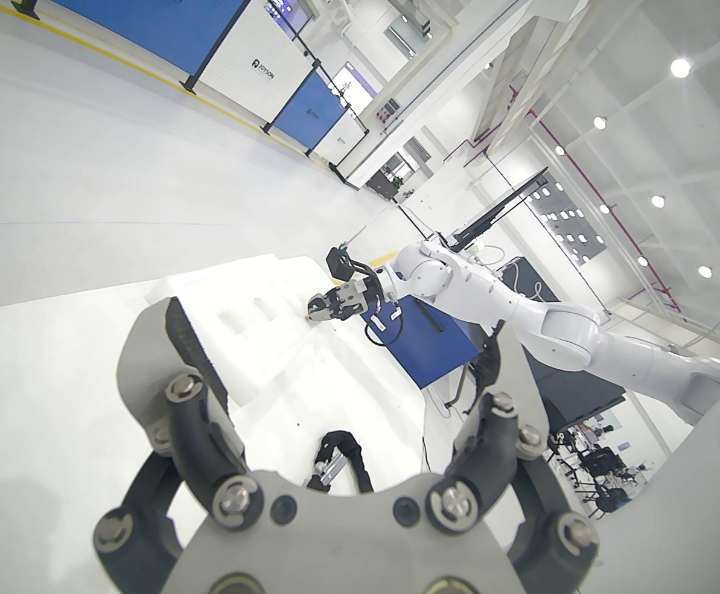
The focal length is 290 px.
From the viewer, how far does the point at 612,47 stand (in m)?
4.435

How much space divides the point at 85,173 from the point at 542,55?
7280 millimetres

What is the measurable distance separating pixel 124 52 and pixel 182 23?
55.1 centimetres

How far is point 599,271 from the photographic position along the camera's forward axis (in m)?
7.123

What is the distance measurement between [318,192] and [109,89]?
2.728m

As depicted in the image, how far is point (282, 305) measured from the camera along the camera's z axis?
0.568 metres

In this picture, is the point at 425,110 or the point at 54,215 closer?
the point at 54,215

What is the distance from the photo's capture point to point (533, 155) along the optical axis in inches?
281.17

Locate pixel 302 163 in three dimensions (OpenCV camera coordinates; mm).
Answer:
(-940, -2159, 4684)

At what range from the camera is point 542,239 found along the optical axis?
7057 millimetres

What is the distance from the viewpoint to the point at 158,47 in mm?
2336

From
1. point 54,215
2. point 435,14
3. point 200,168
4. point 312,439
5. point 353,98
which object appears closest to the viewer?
point 312,439

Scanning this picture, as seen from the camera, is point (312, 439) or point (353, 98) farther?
point (353, 98)

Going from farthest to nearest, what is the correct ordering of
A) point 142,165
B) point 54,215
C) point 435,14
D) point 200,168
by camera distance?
point 435,14, point 200,168, point 142,165, point 54,215

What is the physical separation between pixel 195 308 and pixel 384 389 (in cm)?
51.9

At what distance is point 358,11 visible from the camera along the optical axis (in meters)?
5.438

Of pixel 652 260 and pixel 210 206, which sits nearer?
pixel 210 206

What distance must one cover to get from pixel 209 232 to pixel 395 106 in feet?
18.388

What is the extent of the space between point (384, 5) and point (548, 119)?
4.434 m

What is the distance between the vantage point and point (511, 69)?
20.211 feet

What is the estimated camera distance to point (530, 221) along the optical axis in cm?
701.7

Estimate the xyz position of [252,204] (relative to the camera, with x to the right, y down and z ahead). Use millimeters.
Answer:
(-872, -747, 2318)

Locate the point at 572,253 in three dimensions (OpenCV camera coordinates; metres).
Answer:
(5.225, -1.063, 7.174)
